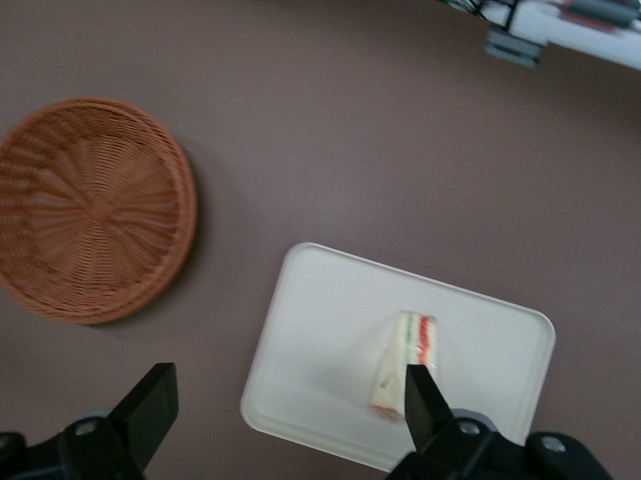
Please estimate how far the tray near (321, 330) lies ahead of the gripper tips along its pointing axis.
Approximately 35.5 cm
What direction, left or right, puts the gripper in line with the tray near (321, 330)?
Right
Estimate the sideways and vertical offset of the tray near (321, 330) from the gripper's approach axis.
1.1 cm to the right / 12.5 cm down
